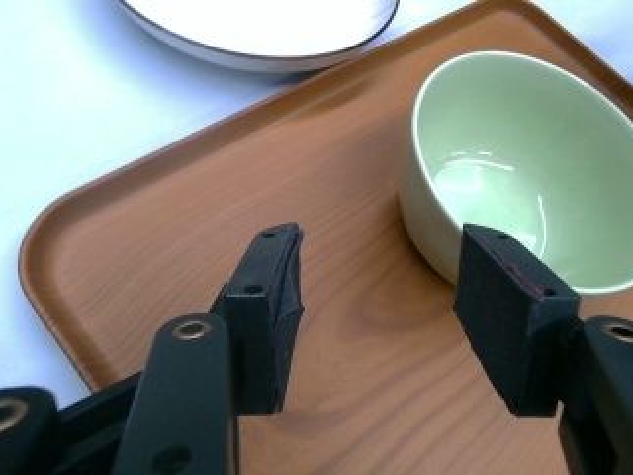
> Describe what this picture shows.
A black two-fingered gripper is open above a brown wood-grain tray holding a pale green bowl, with a dark-rimmed white dish beside the tray on a white surface.
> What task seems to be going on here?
Picking up or placing a bowl on a tray
> please estimate depth for pixel (66, 353)
Answer in millimetres.
About 158 mm.
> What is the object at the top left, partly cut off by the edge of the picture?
A white dish with a dark rim
> What is the true 3D distance from pixel (523, 218) to pixel (416, 406)? Answer in millimetres.
About 117 mm.
